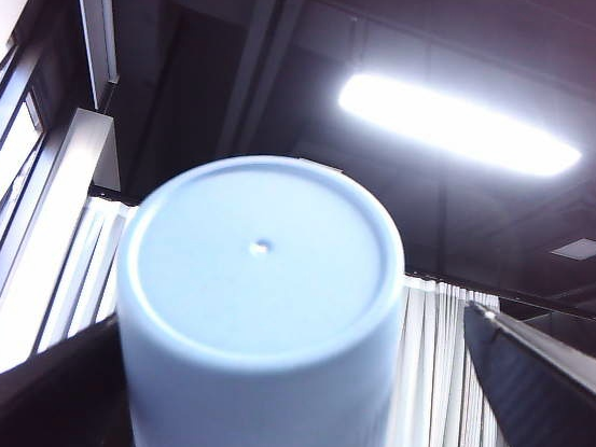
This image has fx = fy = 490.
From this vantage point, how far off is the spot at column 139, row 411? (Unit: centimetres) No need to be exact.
I'd estimate 10 centimetres.

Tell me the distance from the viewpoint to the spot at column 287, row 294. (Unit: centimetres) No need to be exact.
I'd estimate 9 centimetres.

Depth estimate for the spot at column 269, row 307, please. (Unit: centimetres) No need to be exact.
The spot at column 269, row 307 sits about 9 centimetres away.

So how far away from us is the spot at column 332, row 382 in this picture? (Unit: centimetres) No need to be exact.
The spot at column 332, row 382 sits about 8 centimetres away.

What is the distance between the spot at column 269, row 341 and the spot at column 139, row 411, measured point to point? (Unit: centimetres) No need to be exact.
Somewhere around 3 centimetres.

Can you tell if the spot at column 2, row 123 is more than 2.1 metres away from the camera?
yep

